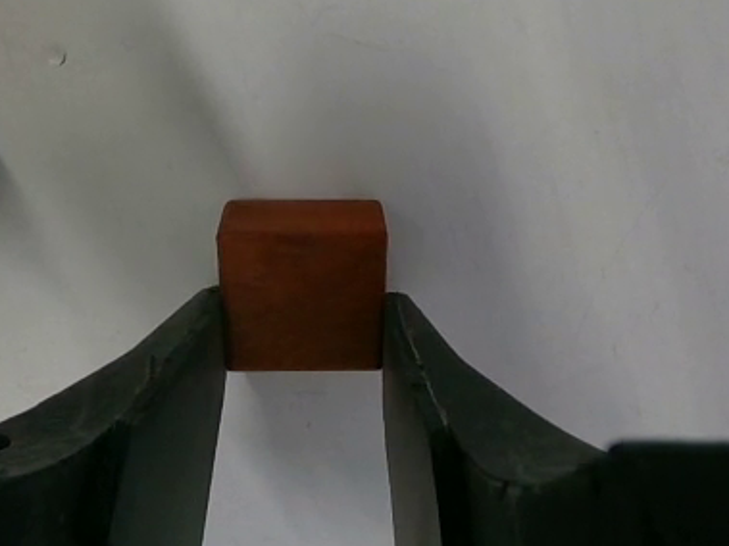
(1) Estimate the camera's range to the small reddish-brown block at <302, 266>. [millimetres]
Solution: 134 millimetres.
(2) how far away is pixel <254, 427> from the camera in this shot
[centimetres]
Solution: 17.0 centimetres.
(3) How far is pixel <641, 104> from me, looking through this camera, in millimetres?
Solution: 139 millimetres.
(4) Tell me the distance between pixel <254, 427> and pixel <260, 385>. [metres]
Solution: 0.012 metres.
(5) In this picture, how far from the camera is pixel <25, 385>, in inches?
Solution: 6.3 inches.
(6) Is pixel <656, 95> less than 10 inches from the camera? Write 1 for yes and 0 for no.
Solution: 1
